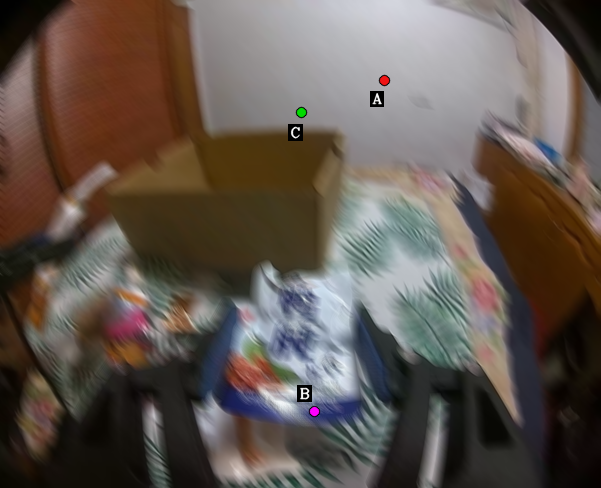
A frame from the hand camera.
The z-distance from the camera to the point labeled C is 174.4 centimeters.
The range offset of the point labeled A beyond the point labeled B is 128.8 centimeters.
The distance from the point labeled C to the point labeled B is 208.1 centimeters.
